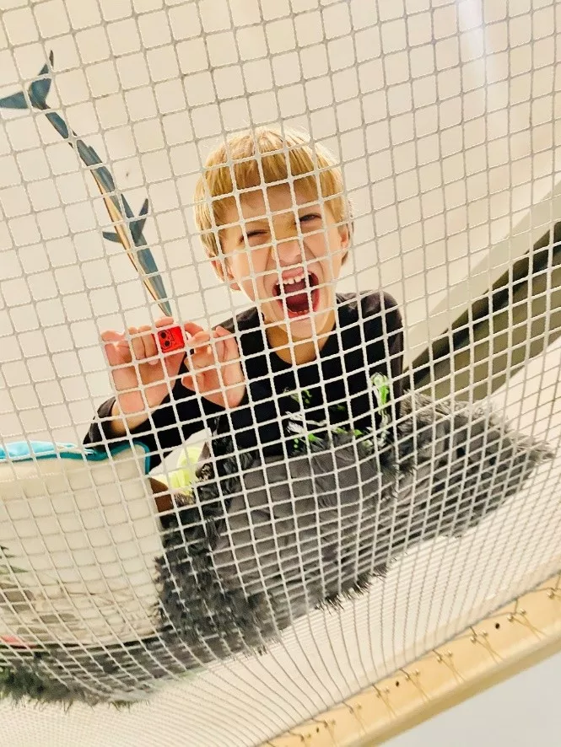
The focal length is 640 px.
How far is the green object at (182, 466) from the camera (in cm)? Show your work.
Endpoints: (202, 446), (167, 486)
Physical span ≈ 3.2 cm
Apparent span = √((202 - 167)² + (486 - 446)²) = 53 px
Distance = focal length · physical span / apparent span = 640 · 3.2 / 53 = 38.6 cm
